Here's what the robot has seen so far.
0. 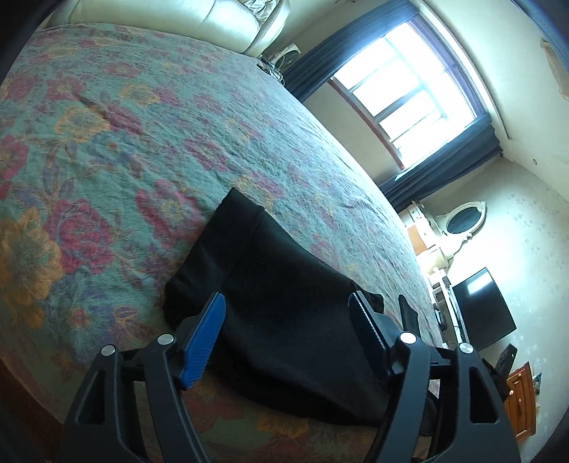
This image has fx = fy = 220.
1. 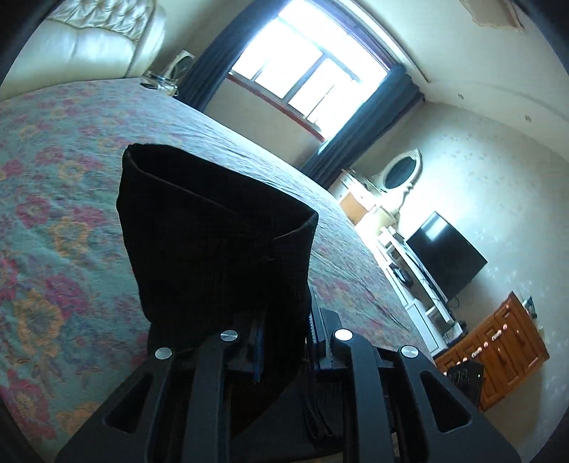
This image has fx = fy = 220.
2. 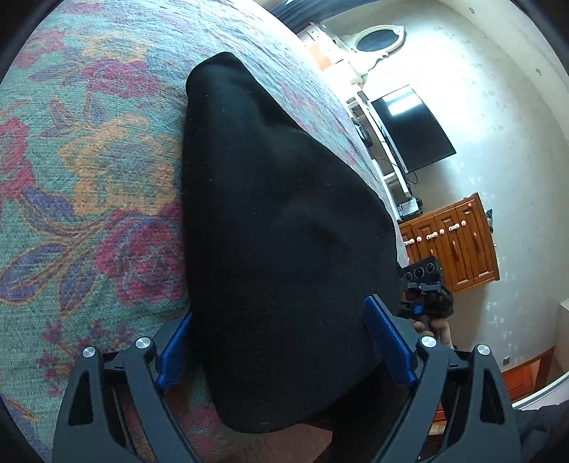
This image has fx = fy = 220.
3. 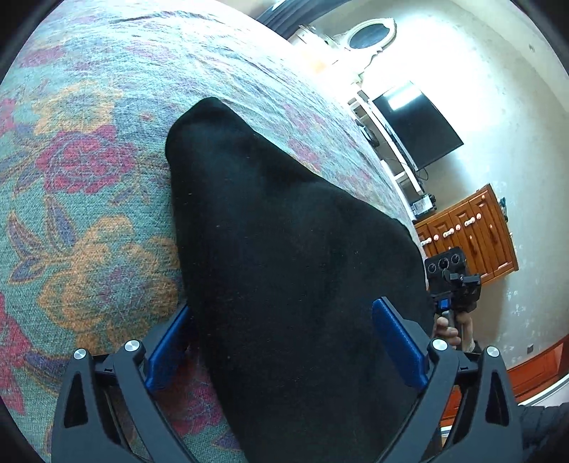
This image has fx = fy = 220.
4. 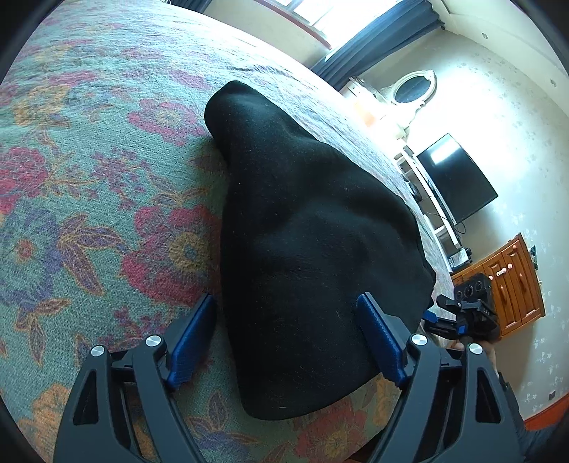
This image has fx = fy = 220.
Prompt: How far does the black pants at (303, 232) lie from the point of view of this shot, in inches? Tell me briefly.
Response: The camera is 4.8 inches from the black pants at (303, 232).

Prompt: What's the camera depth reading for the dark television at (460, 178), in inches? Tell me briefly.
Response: It's roughly 55.2 inches from the lens.

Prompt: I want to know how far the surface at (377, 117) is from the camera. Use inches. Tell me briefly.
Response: Maybe 77.9 inches.

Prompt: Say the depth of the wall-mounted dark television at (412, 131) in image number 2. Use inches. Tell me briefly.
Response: About 58.1 inches from the camera.

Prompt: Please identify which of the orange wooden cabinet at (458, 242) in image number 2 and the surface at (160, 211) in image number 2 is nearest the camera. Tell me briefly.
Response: I'd say the surface at (160, 211) in image number 2.

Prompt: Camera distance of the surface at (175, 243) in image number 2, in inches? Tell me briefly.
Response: Roughly 4.1 inches from the viewpoint.

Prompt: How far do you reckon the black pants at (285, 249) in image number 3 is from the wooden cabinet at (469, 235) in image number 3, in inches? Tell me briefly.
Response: That's roughly 61.6 inches.

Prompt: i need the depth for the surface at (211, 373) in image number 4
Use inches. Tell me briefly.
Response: Looks like 3.6 inches.

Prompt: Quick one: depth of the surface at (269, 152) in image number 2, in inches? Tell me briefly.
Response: 5.6 inches or so.

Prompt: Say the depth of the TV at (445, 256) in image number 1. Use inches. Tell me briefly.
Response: Its depth is about 63.2 inches.

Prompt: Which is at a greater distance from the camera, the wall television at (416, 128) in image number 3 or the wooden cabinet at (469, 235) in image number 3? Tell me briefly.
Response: The wall television, I'd say.

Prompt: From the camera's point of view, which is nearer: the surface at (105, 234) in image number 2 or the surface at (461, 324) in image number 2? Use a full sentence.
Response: The closer one is the surface at (105, 234) in image number 2.

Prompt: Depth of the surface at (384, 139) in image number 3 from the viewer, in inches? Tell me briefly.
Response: It's 64.4 inches away.

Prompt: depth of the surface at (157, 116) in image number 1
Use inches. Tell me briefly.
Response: Maybe 27.2 inches.

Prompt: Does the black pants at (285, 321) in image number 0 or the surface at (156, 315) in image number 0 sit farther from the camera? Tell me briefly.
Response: The black pants at (285, 321) in image number 0, I'd say.

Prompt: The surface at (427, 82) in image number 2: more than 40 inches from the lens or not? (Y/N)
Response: Y

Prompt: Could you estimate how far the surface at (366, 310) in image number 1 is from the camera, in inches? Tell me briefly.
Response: That's 24.5 inches.

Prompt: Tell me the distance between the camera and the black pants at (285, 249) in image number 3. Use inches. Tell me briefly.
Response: Roughly 4.9 inches.

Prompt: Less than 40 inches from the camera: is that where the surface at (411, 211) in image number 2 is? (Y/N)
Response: N

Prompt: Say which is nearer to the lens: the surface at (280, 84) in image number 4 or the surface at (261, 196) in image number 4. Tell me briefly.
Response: That would be the surface at (261, 196) in image number 4.

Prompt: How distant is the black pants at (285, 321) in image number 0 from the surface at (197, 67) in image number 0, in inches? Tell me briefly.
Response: It's about 24.5 inches.

